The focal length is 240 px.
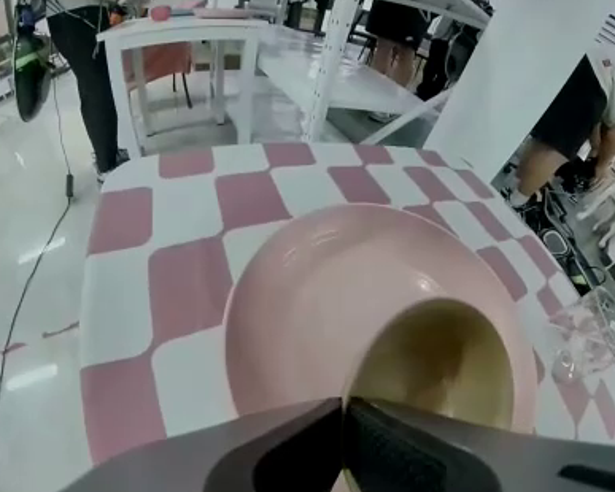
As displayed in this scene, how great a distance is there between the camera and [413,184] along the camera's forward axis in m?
0.333

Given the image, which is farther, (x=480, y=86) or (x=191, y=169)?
(x=480, y=86)

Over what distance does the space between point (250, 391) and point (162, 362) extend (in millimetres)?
68

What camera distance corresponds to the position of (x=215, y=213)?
22.9cm

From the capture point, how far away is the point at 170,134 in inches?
60.23

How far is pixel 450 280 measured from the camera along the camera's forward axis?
0.687 feet

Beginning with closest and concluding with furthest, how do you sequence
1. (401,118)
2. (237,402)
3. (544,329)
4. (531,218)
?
(237,402)
(544,329)
(401,118)
(531,218)

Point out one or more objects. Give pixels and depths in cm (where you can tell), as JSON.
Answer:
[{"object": "pink plate", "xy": [315, 280], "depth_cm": 19.3}, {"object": "clear glass", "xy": [591, 343]}, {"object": "olive bowl", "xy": [448, 365], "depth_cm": 11.0}]

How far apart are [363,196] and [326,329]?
0.179m

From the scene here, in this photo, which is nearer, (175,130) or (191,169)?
(191,169)

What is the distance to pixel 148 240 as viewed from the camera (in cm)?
19.6

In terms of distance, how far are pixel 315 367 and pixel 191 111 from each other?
2.221 m

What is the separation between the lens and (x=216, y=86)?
1476 millimetres

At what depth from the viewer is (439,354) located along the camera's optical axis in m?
0.111

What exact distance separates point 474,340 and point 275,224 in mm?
190

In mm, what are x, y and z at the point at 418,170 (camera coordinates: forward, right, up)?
(365, 178, 129)

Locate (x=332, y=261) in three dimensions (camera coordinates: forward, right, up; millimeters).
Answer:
(207, 22, -13)

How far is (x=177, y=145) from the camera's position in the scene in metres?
1.446
